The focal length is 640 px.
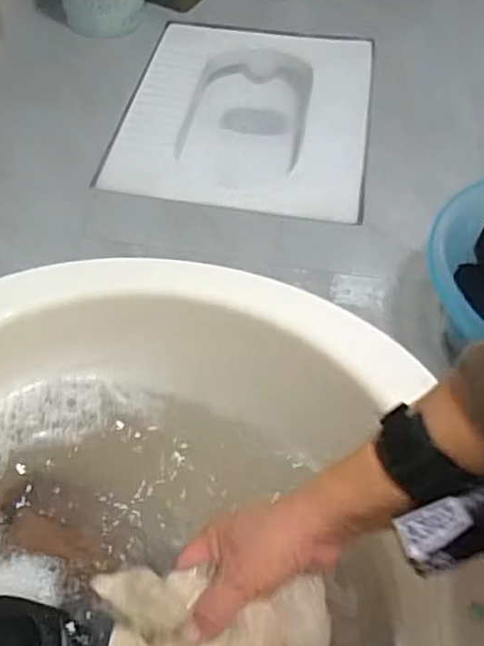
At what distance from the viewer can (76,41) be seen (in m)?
1.27

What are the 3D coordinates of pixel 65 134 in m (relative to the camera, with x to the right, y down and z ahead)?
(-0.319, -0.341, 1.111)

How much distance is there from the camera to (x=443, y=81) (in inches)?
51.30

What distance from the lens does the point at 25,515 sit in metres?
0.56

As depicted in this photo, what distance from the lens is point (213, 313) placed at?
2.001ft

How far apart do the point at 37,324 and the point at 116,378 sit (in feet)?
0.33

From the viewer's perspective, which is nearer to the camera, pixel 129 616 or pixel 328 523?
pixel 328 523

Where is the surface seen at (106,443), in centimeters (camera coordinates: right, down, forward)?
(-12.9, 11.3, 59.6)

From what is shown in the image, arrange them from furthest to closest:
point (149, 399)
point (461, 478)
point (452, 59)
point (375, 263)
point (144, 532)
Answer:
point (452, 59) > point (375, 263) > point (149, 399) > point (144, 532) > point (461, 478)

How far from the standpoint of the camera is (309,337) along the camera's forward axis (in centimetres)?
59.4

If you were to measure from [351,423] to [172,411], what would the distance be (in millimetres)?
176

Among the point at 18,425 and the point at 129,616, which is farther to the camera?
the point at 18,425

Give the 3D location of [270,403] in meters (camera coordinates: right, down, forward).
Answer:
(0.025, 0.078, 0.637)

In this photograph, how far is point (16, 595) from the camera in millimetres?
500

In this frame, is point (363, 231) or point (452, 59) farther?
point (452, 59)

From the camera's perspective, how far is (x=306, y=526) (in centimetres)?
44.4

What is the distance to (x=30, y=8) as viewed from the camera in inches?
46.55

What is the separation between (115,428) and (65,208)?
49.2 cm

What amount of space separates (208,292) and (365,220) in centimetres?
46.3

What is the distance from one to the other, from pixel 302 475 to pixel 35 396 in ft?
0.90

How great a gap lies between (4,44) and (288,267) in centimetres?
70.2

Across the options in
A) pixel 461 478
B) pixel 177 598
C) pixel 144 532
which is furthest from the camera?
pixel 144 532

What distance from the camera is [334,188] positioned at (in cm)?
105.5
